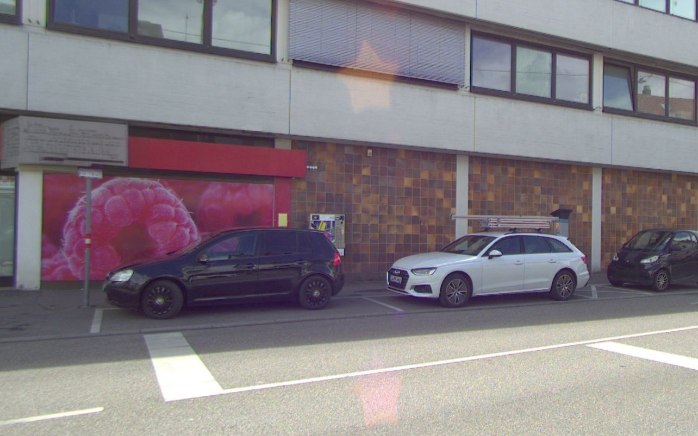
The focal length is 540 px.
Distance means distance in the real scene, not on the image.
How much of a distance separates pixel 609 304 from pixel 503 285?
2131 mm

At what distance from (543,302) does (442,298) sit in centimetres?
217

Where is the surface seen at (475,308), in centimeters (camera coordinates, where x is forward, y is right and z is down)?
(991, 240, 165)

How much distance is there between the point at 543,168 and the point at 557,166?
540 millimetres

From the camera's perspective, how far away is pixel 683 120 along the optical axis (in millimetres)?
18746

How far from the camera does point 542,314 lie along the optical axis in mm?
9163

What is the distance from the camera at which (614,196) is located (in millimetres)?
17503

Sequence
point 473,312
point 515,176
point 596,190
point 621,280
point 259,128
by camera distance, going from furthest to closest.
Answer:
point 596,190
point 515,176
point 621,280
point 259,128
point 473,312

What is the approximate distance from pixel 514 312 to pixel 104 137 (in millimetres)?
9084

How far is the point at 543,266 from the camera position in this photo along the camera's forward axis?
36.6 ft

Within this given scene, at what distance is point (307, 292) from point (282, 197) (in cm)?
419

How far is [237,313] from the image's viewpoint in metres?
9.16

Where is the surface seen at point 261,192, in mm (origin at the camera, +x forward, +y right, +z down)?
(13424, -2139, -601)

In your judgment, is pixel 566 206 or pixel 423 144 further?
pixel 566 206

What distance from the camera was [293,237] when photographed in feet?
36.8

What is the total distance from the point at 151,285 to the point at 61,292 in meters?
3.49

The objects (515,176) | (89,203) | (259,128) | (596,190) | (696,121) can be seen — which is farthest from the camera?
(696,121)

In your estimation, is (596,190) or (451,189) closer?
(451,189)

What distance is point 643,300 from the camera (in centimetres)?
1081

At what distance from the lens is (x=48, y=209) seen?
39.0 ft

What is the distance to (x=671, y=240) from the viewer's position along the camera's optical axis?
13.1 metres

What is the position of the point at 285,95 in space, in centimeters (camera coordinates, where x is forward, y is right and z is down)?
(1297, -150, -281)

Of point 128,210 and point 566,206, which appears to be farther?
point 566,206
